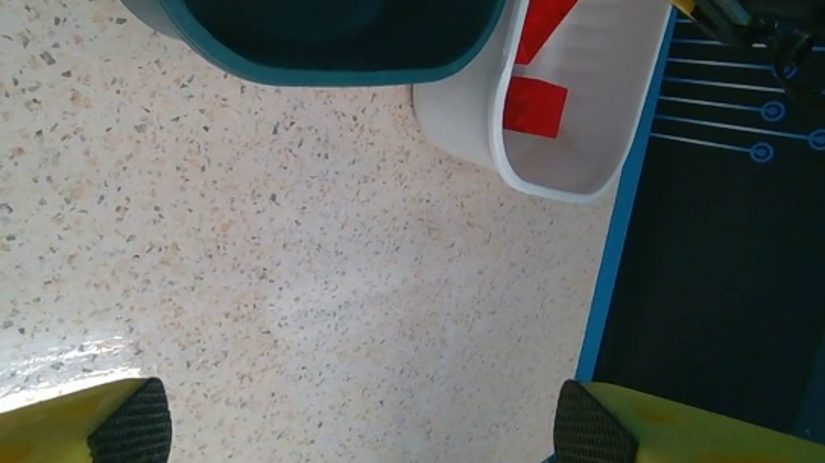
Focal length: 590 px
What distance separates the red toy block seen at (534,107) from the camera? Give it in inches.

13.6 in.

